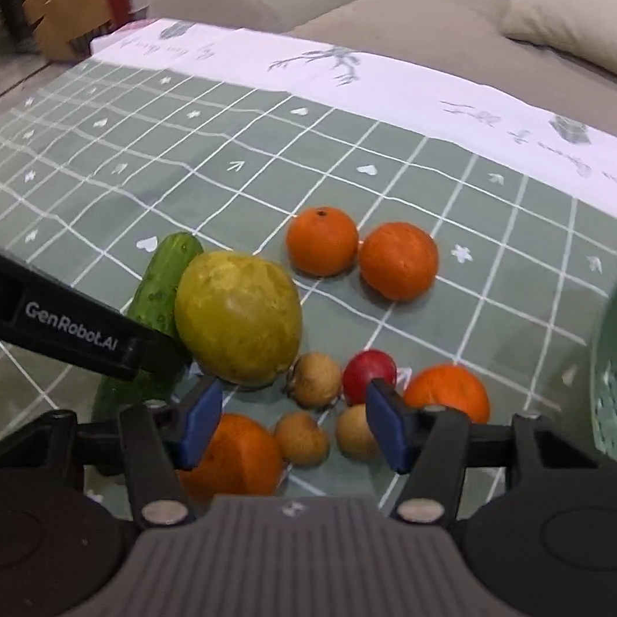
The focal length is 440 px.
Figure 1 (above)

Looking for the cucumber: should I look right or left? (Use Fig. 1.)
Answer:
Left
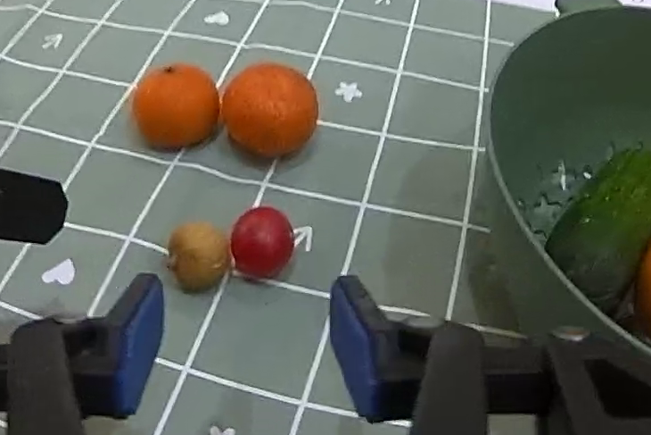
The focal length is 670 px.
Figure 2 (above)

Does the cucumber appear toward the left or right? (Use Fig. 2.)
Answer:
Right
